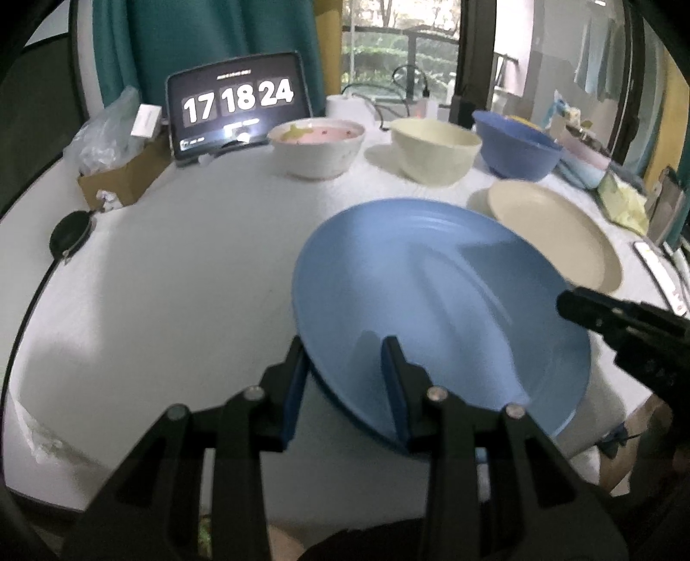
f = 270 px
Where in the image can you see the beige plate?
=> x=556, y=233
